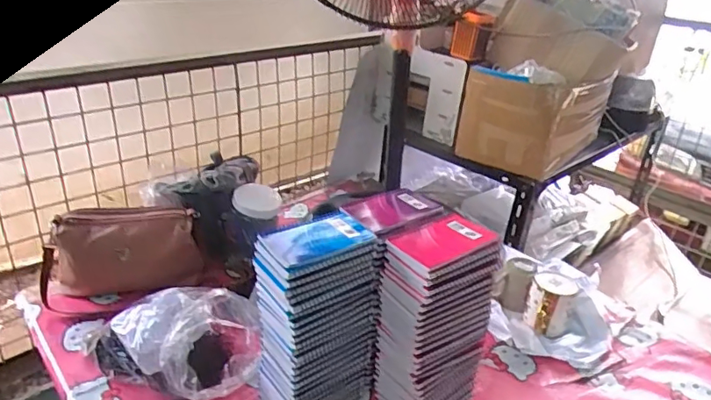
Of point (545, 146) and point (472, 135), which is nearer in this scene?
point (545, 146)

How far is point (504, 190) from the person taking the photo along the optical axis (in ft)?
5.619

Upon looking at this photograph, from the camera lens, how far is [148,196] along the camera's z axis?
1.005 m

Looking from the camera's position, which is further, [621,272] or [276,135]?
[621,272]

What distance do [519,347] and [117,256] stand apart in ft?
2.352

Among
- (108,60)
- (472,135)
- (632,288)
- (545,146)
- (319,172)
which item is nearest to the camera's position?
(108,60)

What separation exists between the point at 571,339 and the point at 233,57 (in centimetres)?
85.0

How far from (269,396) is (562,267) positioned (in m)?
0.626

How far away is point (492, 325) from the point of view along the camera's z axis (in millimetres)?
894

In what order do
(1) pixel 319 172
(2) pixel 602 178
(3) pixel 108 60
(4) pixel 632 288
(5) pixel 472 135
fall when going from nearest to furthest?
(3) pixel 108 60 → (5) pixel 472 135 → (1) pixel 319 172 → (4) pixel 632 288 → (2) pixel 602 178

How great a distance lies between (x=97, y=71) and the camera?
92.2 cm

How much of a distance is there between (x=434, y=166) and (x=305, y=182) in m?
0.429

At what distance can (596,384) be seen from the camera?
860 mm

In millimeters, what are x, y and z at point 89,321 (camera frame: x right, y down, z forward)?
(-452, 207, 902)

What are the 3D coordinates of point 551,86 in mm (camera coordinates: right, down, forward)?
(406, -235, 1094)

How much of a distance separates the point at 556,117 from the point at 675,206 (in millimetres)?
1053

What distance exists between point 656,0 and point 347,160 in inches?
39.97

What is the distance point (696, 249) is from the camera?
181.7 centimetres

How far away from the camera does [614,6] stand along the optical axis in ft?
3.921

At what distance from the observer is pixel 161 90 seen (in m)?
1.022

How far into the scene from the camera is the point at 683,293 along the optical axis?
5.220 ft

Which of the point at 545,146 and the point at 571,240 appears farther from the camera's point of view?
the point at 571,240

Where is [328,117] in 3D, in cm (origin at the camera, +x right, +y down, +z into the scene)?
(-6.9, -21.4, 136.5)
